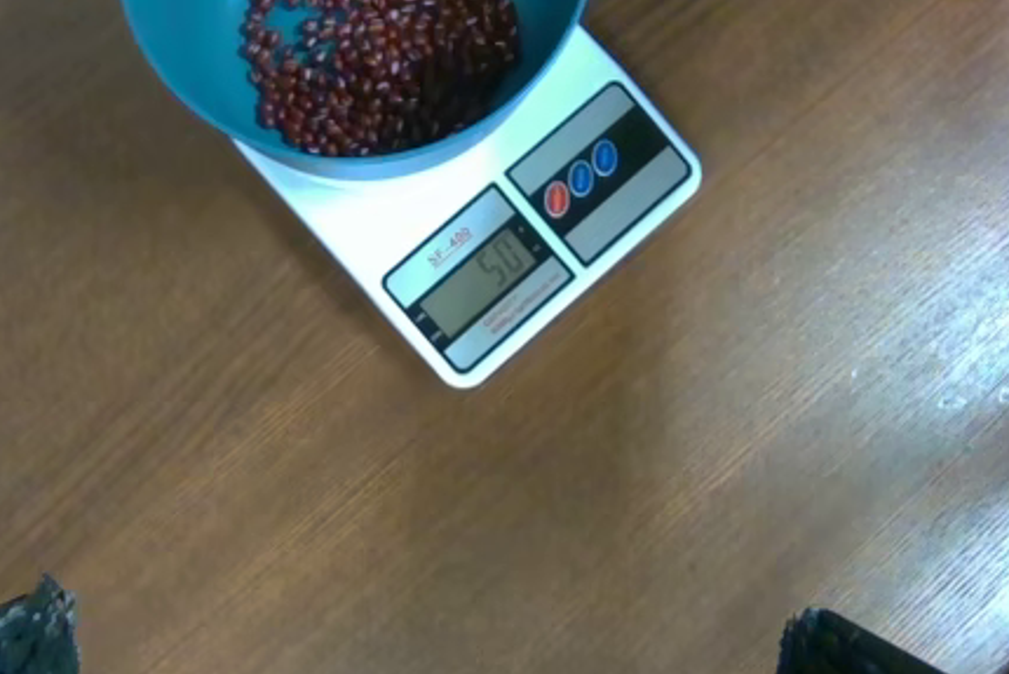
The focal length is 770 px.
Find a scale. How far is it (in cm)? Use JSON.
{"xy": [477, 240], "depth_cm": 33.5}
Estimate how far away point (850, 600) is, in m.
0.336
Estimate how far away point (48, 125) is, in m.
0.365
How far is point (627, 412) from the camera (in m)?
0.346
